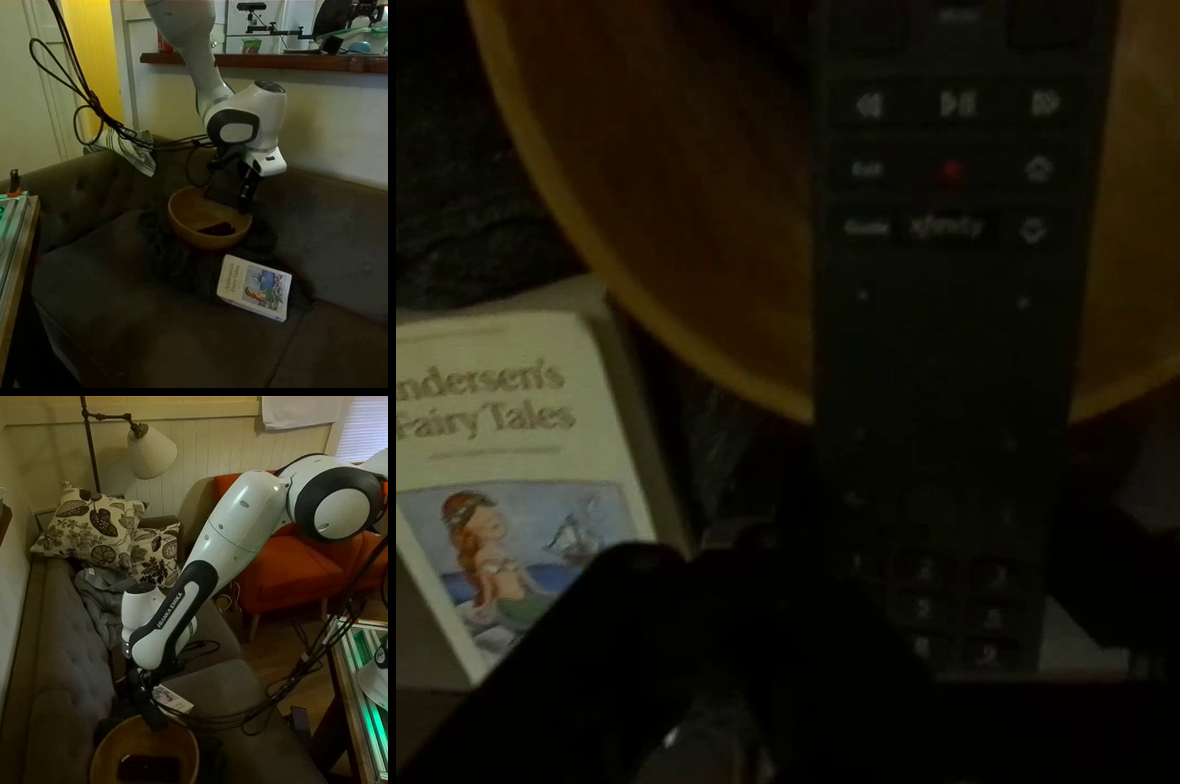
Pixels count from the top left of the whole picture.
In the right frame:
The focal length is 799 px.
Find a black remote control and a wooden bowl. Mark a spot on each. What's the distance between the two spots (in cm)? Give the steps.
Black remote control: at (951, 326), depth ≈ 13.1 cm
Wooden bowl: at (687, 338), depth ≈ 23.3 cm
Gap in the image plane ≈ 5.5 cm
Depth gap = 23.3 - 13.1 = 10.2 cm
Total distance = √(gap in the image plane² + depth gap²) = √(5.5² + 10.2²) = 11.6 cm
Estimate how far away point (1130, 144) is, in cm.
31.2
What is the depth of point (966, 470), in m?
0.140
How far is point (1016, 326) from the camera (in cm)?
12.9
